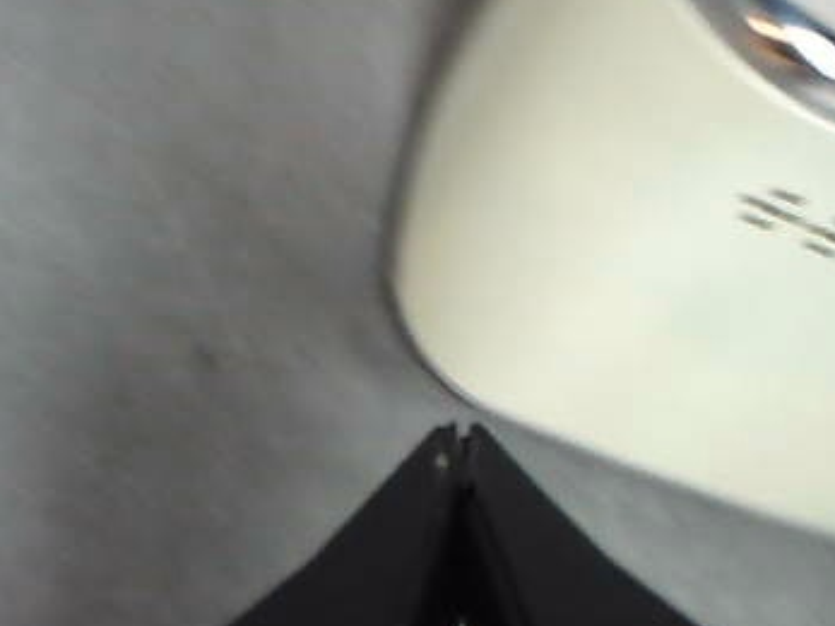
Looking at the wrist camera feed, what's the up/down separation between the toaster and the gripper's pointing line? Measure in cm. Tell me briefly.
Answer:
Looks like 1.0cm up.
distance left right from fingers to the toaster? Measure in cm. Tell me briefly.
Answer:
6.1cm to the right, roughly.
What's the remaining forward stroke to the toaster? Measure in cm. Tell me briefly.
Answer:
Something like 6.7cm.
